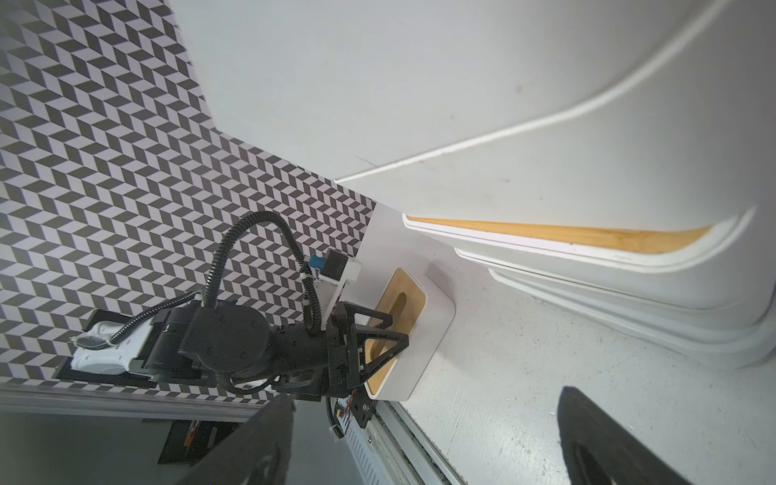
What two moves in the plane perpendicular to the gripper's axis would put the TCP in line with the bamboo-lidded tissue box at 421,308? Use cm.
Right by 2.1cm, down by 15.4cm.
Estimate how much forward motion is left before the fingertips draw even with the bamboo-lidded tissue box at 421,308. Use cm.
24.9cm.
